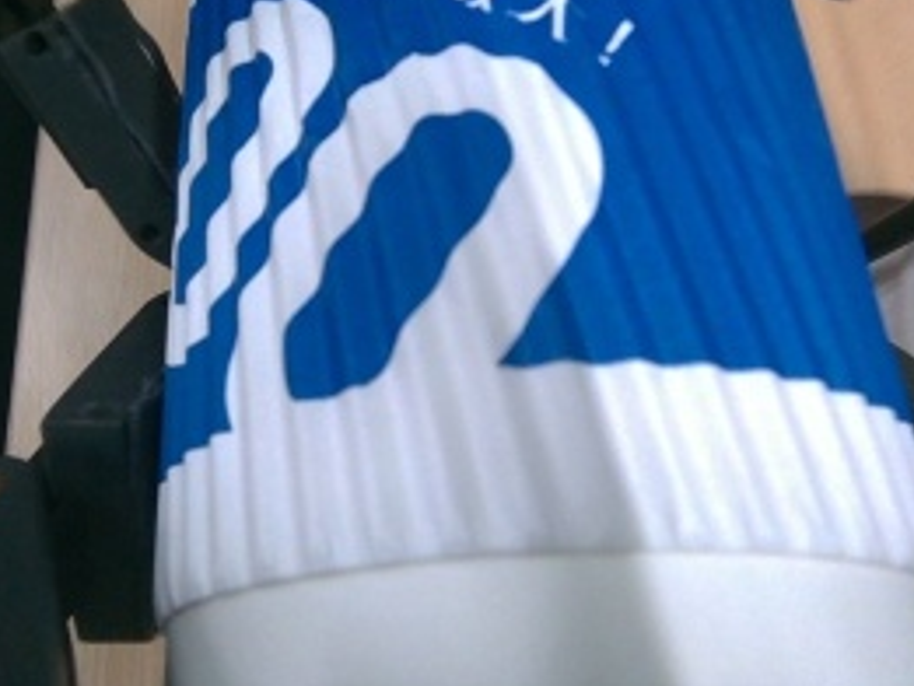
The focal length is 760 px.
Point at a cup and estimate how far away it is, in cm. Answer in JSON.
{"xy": [516, 299], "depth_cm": 5.7}
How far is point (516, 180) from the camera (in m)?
0.06
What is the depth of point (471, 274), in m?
0.06
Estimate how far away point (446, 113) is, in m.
0.06
